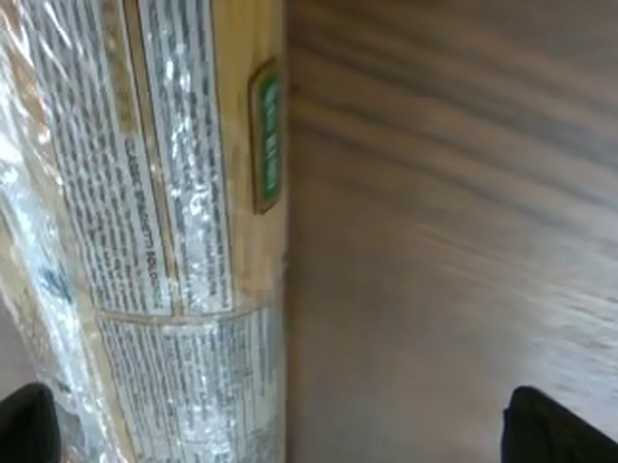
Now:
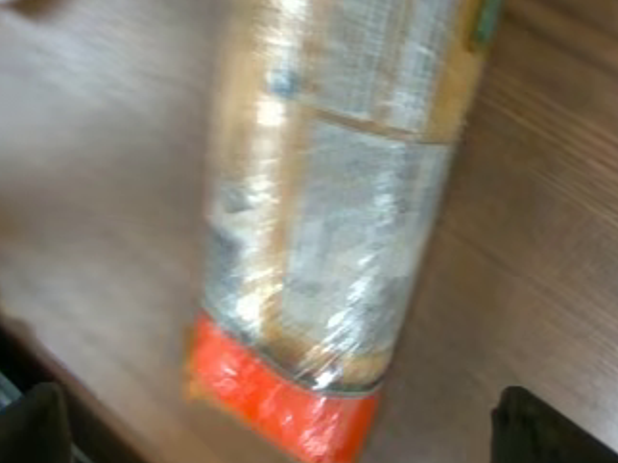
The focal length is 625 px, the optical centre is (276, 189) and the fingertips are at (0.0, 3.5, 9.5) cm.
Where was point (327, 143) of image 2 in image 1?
[127, 341]
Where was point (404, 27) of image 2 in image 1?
[171, 220]
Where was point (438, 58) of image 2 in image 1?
[225, 238]
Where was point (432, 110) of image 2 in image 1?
[238, 285]
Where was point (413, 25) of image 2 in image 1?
[182, 216]
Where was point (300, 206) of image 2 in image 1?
[124, 397]
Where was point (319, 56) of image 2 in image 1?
[84, 262]
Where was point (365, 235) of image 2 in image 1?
[206, 411]
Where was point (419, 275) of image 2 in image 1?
[287, 401]
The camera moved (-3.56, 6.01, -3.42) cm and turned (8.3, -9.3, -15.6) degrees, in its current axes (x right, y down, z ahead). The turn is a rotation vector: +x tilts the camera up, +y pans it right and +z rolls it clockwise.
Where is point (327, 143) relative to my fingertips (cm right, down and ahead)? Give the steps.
In image 1: (127, 341)
Lens distortion: small
Corrected for the turn = (127, 341) rotated by (-8.3, 9.3, 15.6) degrees = (178, 400)
Parallax in y = 400 − 143 = 257 px
Pixels from centre = 400 − 189 = 211 px
Depth = (focal length × move down − pixels from centre × move ahead) / parallax = (625 × 6.01 − 211 × (-3.42)) / 257 = (3756.25 − (-721.62)) / 257 = 4477.87 / 257 = 17.4 cm
Right of the camera = (x − centre x) × depth / focal length = (327 − 276) × 17.4 / 625 = 1.4 cm
Down from the camera = (y − centre y) × depth / focal length = (143 − 189) × 17.4 / 625 = -1.3 cm
Offset = (right, down, depth) − fingertips = (1.4, -1.3, 17.4) − (0.0, 3.5, 9.5) = (1.4, -4.8, 7.9) cm
Between the fingers? no
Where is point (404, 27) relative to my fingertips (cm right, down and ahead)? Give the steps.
In image 1: (171, 220)
Lens distortion: small
Corrected for the turn = (171, 220) rotated by (-8.3, 9.3, 15.6) degrees = (255, 294)
Parallax in y = 294 − 27 = 267 px
Pixels from centre = 294 − 189 = 105 px
Depth = (focal length × move down − pixels from centre × move ahead) / parallax = (625 × 6.01 − 105 × (-3.42)) / 267 = (3756.25 − (-359.1)) / 267 = 4115.35 / 267 = 15.4 cm
Right of the camera = (x − centre x) × depth / focal length = (404 − 276) × 15.4 / 625 = 3.2 cm
Down from the camera = (y − centre y) × depth / focal length = (27 − 189) × 15.4 / 625 = -4.0 cm
Offset = (right, down, depth) − fingertips = (3.2, -4.0, 15.4) − (0.0, 3.5, 9.5) = (3.2, -7.5, 5.9) cm
Between the fingers? no
